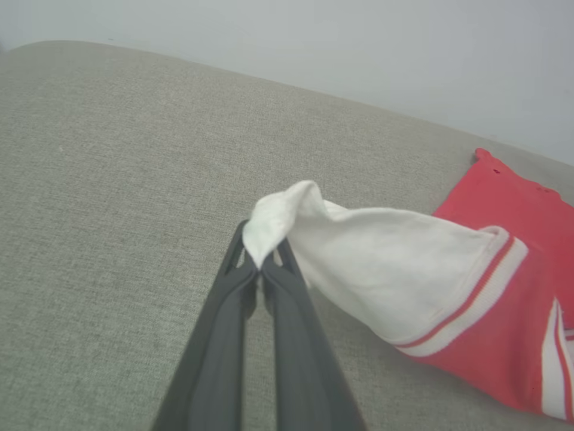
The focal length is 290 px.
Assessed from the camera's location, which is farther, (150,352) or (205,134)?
(205,134)

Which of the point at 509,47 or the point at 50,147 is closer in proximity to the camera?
the point at 50,147

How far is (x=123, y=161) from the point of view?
23.5 cm

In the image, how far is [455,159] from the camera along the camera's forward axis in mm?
364

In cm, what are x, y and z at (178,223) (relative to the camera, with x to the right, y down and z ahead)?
(-7.7, 0.5, 20.7)

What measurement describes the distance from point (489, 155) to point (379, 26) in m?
0.314

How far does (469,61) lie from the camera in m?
0.549

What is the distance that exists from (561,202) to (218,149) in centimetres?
39.0

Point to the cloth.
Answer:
[276,224]

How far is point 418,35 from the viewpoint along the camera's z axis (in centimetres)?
52.2

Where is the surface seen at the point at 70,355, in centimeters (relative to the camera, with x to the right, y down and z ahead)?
(-11.1, 7.2, 14.5)

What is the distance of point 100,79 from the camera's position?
0.315m

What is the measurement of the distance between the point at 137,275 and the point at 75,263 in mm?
38

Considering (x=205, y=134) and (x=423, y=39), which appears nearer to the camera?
(x=205, y=134)

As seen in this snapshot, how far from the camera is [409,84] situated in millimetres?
586

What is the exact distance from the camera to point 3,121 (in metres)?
0.239

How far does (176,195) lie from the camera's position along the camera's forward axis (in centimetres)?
22.3

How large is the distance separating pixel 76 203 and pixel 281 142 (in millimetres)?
187
